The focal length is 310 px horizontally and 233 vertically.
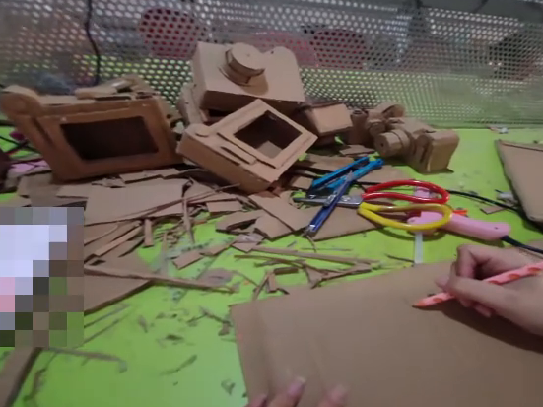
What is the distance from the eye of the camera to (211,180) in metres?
0.42

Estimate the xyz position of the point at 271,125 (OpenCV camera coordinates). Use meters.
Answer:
(0.004, -0.139, 0.448)

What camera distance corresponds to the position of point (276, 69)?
47.5 centimetres

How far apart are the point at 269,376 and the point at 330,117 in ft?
1.45

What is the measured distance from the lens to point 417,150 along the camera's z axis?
457 mm

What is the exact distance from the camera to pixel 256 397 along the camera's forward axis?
184 mm

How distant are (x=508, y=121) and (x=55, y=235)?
925 mm

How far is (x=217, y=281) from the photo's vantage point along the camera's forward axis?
291 mm

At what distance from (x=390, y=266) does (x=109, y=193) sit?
0.33m

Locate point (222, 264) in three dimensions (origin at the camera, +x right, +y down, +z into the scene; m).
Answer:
(-0.044, 0.078, 0.311)

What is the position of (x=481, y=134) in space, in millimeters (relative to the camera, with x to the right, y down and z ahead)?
(463, -205, 630)

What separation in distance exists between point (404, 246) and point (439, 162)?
0.769 feet

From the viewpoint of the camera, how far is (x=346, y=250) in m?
0.32

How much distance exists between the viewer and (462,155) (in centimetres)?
53.0

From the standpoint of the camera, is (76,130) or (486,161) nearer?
(76,130)

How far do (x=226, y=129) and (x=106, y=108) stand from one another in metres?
0.12

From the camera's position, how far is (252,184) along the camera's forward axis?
38.4 cm

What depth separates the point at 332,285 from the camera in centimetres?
27.5

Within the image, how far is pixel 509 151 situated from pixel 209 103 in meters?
0.55
